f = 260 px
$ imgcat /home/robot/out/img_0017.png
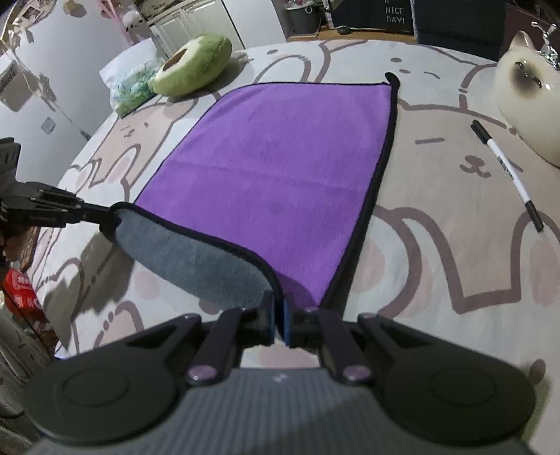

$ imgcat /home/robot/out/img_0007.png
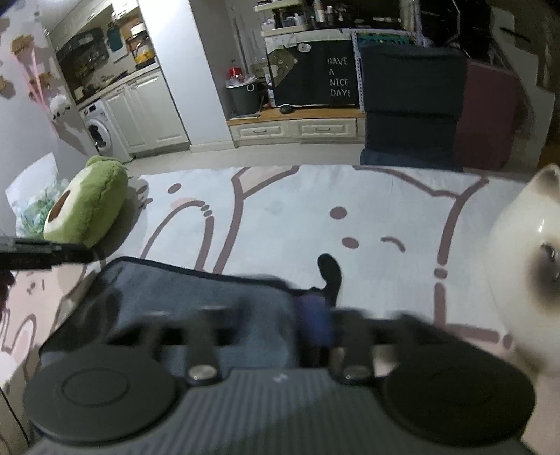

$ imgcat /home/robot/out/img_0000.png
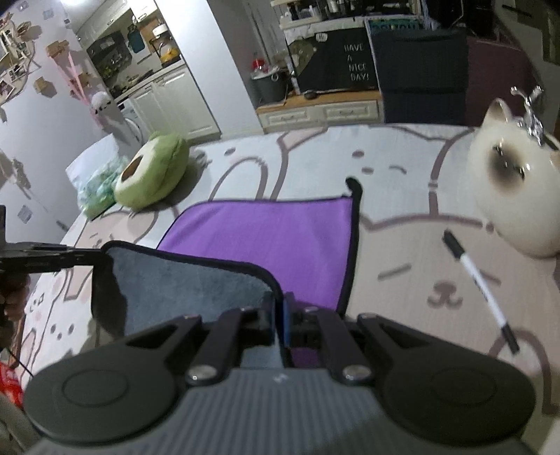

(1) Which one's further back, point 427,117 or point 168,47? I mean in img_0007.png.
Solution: Point 168,47 is further away.
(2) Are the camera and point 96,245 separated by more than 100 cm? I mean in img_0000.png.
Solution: No
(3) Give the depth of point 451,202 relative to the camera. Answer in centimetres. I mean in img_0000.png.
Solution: 26.6 cm.
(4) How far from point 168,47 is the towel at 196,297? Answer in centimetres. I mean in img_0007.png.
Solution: Around 207.2 cm.
